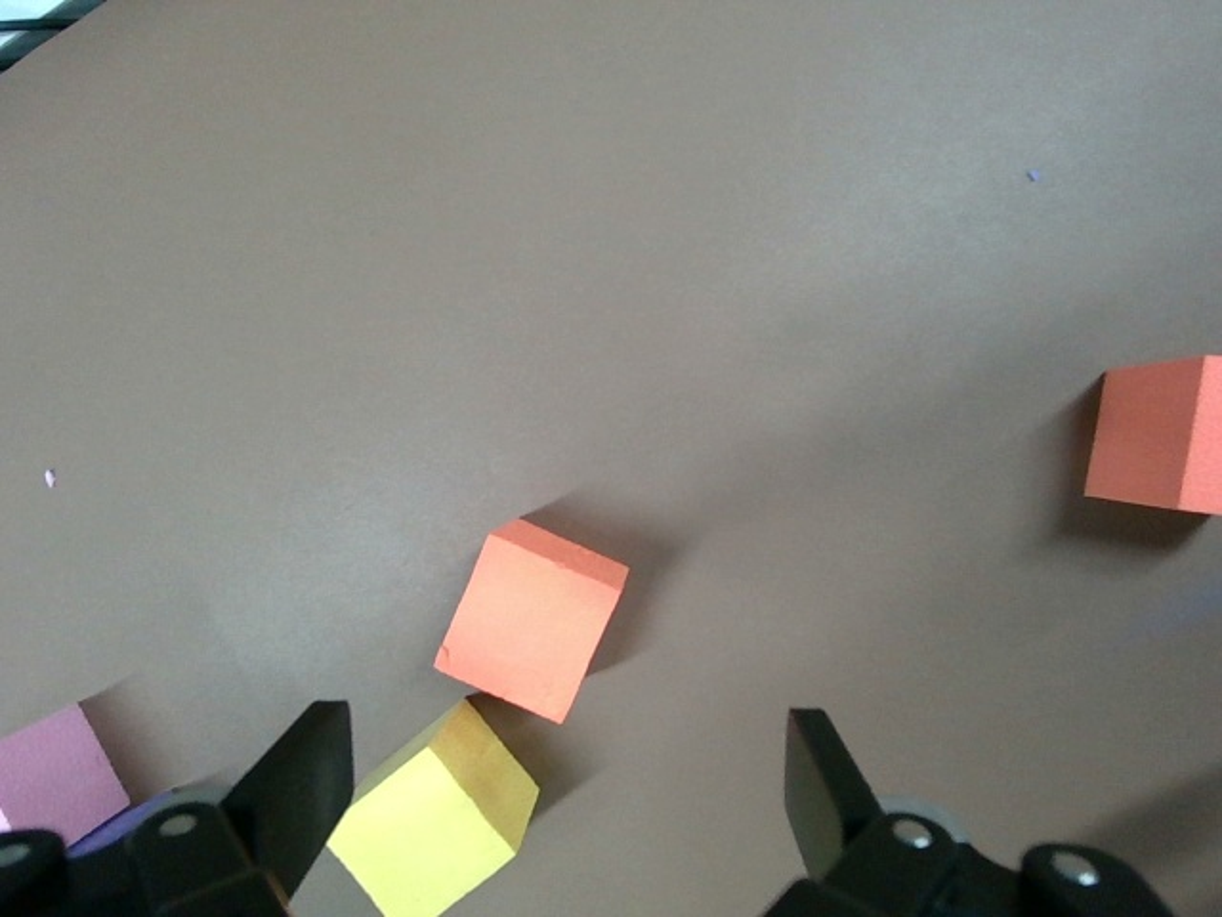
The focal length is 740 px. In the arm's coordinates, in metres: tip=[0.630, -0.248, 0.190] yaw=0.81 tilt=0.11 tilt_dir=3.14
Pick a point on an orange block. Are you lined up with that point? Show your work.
Orange block: pixel (541, 597)
Going straight down, the gripper lands at: (626, 590)
Gap right in the image: about -0.031 m
Gap up in the image: about 0.008 m
Image right, in the arm's axes = (cos(yaw), sin(yaw)) = (cos(0.81), sin(0.81)) = (0.689, 0.724)
Image up, in the arm's axes = (-sin(yaw), cos(yaw)) = (-0.724, 0.689)
Move = gap right * image right + gap up * image up = -0.031 * (0.689, 0.724) + 0.008 * (-0.724, 0.689) = (-0.027, -0.017) m
New position = tip + move = (0.630, -0.248) + (-0.027, -0.017) = (0.603, -0.265) m
Distance to move = sqrt((-0.027)^2 + (-0.017)^2) = 0.032 m
Lined up (within 0.02 m)? 0.032 >= 0.02, so no
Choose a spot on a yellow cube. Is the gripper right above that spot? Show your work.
Yellow cube: pixel (440, 816)
Going straight down, the gripper lands at: (626, 590)
Gap right in the image: about -0.076 m
Gap up in the image: about -0.085 m
Image right, in the arm's axes = (cos(yaw), sin(yaw)) = (cos(0.81), sin(0.81)) = (0.689, 0.724)
Image up, in the arm's axes = (-sin(yaw), cos(yaw)) = (-0.724, 0.689)
Move = gap right * image right + gap up * image up = -0.076 * (0.689, 0.724) + (-0.085) * (-0.724, 0.689) = (0.009, -0.114) m
New position = tip + move = (0.630, -0.248) + (0.009, -0.114) = (0.639, -0.362) m
Distance to move = sqrt(0.009^2 + (-0.114)^2) = 0.114 m
Lined up (within 0.02 m)? 0.114 >= 0.02, so no
